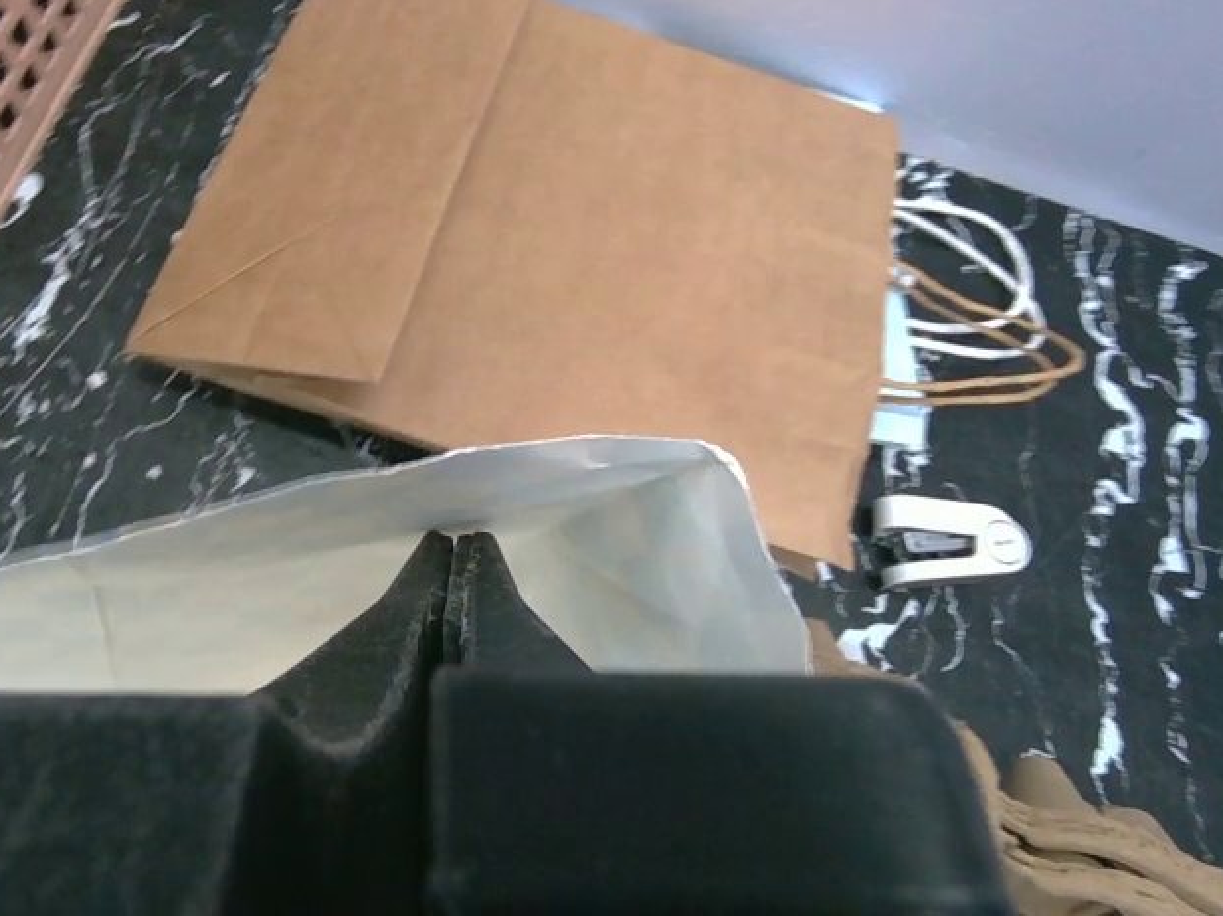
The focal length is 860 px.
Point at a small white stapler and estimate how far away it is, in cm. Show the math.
Location: (960, 539)
Endpoints: (898, 541), (1024, 530)
Apparent size = √((1024 − 898)² + (541 − 530)²) = 126 px
True size ≈ 5.9 cm
Depth = focal length × true size ÷ apparent size = 860 × 5.9 ÷ 126 = 40.3 cm
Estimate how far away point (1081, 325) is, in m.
0.469
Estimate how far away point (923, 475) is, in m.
0.423
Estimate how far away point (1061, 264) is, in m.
0.479
